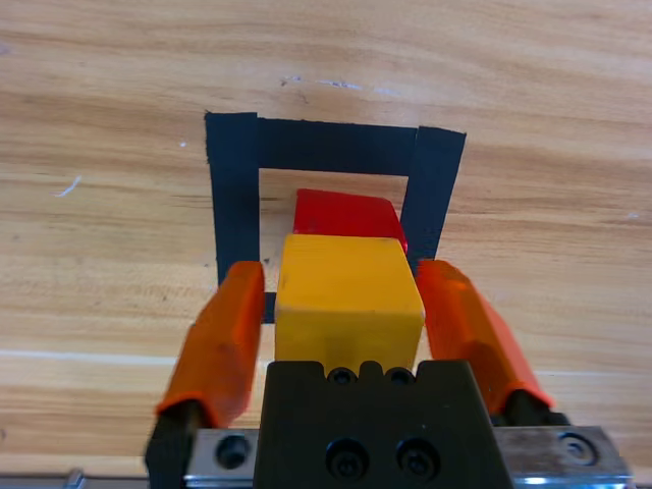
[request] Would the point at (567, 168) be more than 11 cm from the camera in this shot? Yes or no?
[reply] Yes
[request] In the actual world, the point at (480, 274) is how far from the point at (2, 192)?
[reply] 21.6 cm
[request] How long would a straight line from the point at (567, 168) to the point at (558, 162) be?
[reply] 0.5 cm
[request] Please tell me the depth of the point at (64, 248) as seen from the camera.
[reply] 18.0 cm
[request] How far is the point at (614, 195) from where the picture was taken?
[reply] 17.4 cm
